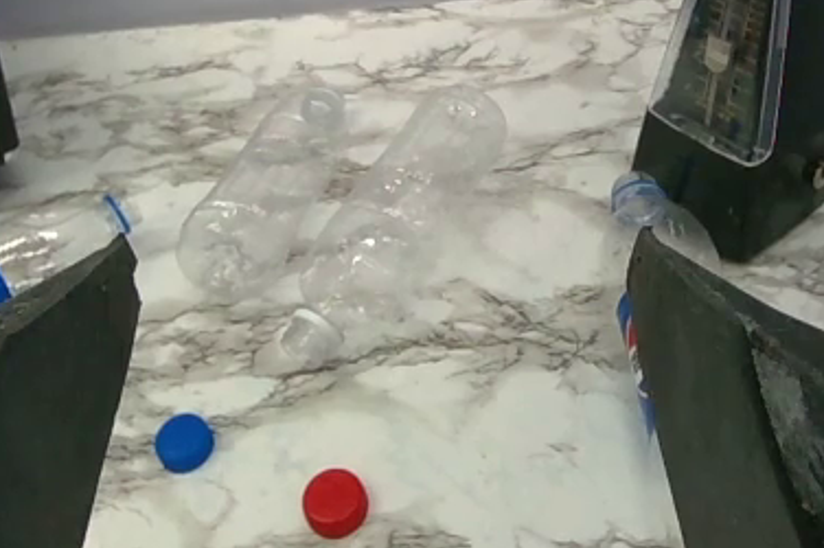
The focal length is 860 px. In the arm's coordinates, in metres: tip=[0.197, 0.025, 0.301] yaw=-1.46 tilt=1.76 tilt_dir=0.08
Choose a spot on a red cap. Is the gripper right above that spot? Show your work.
Red cap: at (336, 503)
Spot straight below the gripper: below the image
Offset right in the image ≈ -0.078 m
Offset up in the image ≈ 0.115 m
Image right, in the arm's axes = (cos(yaw), sin(yaw)) = (cos(-1.46), sin(-1.46)) = (0.111, -0.994)
Image up, in the arm's axes = (-sin(yaw), cos(yaw)) = (0.994, 0.111)
Move = offset right · image right + offset up · image up = -0.078 · (0.111, -0.994) + 0.115 · (0.994, 0.111) = (0.106, 0.090) m
New position = tip + move = (0.197, 0.025) + (0.106, 0.090) = (0.303, 0.115) m
Distance to move = √(0.106² + 0.090²) = 0.139 m
Lined up (within 0.02 m)? 0.139 ≥ 0.02, so no
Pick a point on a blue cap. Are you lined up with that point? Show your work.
Blue cap: at (185, 446)
Spot straight below the gripper: below the image
Offset right in the image ≈ -0.162 m
Offset up in the image ≈ 0.154 m
Image right, in the arm's axes = (cos(yaw), sin(yaw)) = (cos(-1.46), sin(-1.46)) = (0.111, -0.994)
Image up, in the arm's axes = (-sin(yaw), cos(yaw)) = (0.994, 0.111)
Move = offset right · image right + offset up · image up = -0.162 · (0.111, -0.994) + 0.154 · (0.994, 0.111) = (0.135, 0.178) m
New position = tip + move = (0.197, 0.025) + (0.135, 0.178) = (0.332, 0.203) m
Distance to move = √(0.135² + 0.178²) = 0.223 m
Lined up (within 0.02 m)? 0.223 ≥ 0.02, so no
